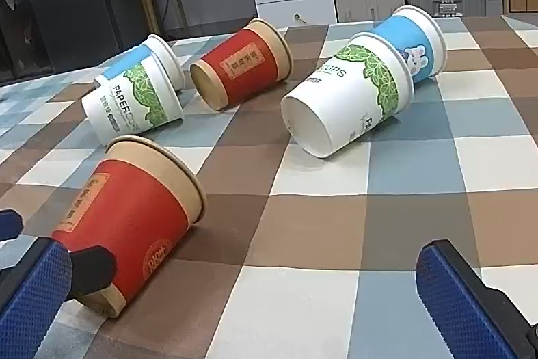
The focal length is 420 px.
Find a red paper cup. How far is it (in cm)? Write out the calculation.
Location: (139, 204)
Edge pixels: (81, 189), (164, 259)
Apparent size = √((164 - 81)² + (259 - 189)²) = 109 px
Physical size ≈ 5.9 cm
Depth = focal length · physical size / apparent size = 420 · 5.9 / 109 = 22.7 cm
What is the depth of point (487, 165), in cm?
24.8
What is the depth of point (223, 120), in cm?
39.9
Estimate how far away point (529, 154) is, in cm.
24.3
